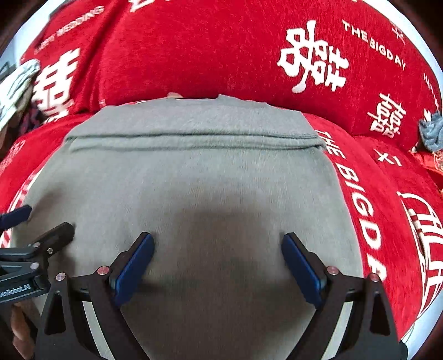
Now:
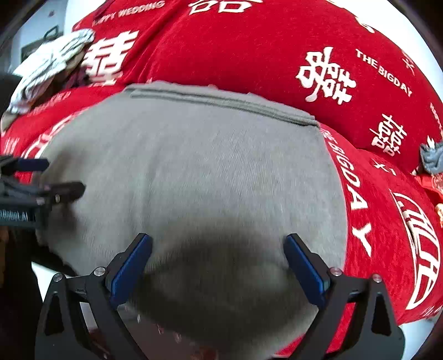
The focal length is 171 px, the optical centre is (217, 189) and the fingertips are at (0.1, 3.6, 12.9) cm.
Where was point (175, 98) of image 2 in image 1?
[120, 147]
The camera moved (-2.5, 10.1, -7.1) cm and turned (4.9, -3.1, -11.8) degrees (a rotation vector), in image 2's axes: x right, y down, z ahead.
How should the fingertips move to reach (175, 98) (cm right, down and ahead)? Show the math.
Same point in image 1: (120, 147)
Lens distortion: too large to triangulate
Depth by eye ~ 26.3 cm
Right of the camera ~ -7.4 cm
Down from the camera ~ -15.9 cm
Offset = (right, down, depth) - fingertips = (-7.4, -15.9, 26.3) - (0.1, 3.6, 12.9) = (-7.5, -19.5, 13.4) cm
Between the fingers? no
